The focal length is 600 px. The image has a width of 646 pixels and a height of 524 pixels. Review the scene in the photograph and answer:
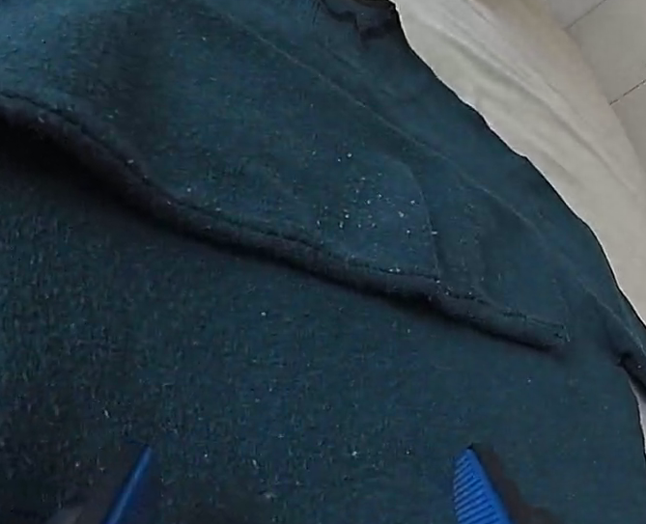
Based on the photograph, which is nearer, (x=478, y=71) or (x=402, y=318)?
(x=402, y=318)

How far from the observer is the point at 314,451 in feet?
0.583

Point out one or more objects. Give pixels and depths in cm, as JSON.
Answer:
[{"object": "dark teal knit sweater", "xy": [149, 246], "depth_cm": 17.0}]

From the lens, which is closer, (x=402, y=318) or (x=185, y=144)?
(x=185, y=144)

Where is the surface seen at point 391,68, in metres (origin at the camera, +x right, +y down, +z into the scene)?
(0.046, -0.128, 0.375)

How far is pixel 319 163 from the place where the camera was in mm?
256

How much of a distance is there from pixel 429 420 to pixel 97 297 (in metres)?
0.139

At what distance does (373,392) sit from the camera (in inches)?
8.31

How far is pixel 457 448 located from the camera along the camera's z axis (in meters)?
0.232

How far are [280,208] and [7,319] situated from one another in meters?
0.114

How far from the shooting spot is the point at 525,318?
0.332 meters

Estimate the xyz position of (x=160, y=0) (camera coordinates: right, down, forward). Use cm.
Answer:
(-6.9, -11.4, 23.1)

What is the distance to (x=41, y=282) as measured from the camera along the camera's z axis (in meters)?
0.138

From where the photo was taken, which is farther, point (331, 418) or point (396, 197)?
point (396, 197)

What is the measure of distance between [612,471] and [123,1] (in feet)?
1.250

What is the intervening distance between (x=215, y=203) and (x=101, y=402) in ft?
0.266

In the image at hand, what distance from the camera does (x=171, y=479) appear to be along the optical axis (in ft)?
0.456

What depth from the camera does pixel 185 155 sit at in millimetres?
195
